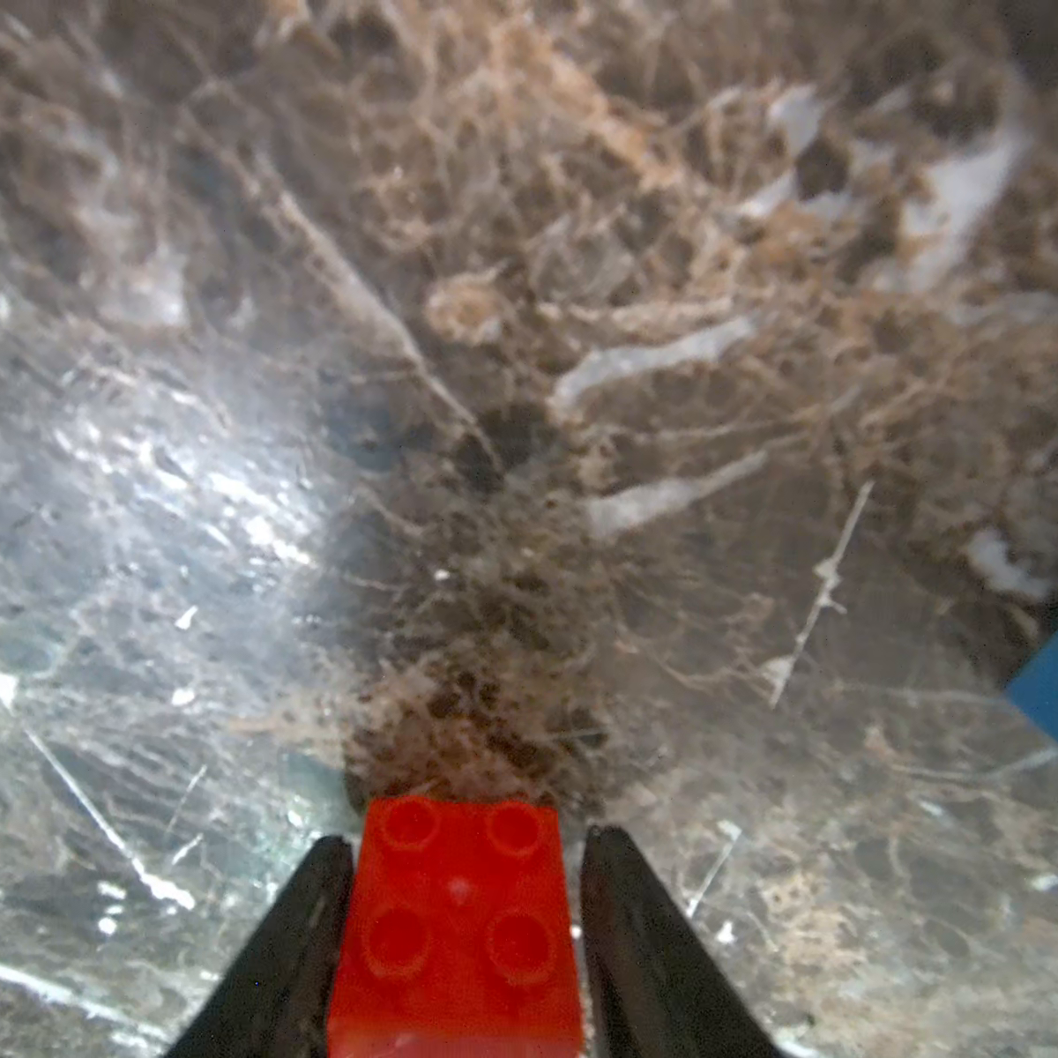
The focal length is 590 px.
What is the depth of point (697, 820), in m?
0.102
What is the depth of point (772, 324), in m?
0.069
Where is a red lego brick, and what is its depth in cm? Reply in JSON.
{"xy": [458, 979], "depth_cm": 7.7}
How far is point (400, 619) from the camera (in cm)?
8.6
